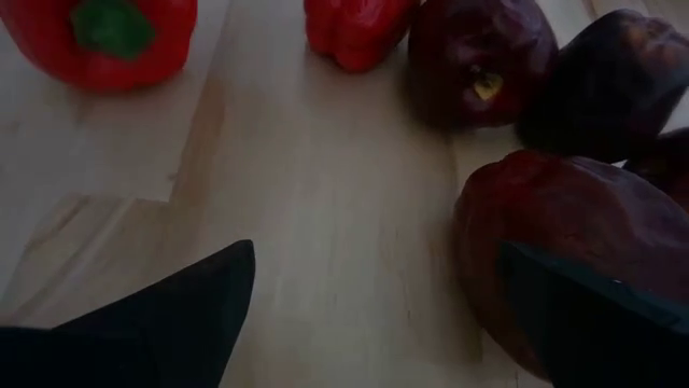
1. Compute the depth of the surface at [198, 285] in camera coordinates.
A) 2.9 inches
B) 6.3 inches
A
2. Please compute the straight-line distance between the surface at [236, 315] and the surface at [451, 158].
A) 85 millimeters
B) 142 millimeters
B
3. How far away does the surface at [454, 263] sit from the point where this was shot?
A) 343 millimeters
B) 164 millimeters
B
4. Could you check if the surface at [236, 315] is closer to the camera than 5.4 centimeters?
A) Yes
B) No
B
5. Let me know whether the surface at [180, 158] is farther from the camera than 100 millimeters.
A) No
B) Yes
B
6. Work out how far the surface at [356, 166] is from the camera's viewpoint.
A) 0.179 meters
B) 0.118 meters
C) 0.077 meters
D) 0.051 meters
A
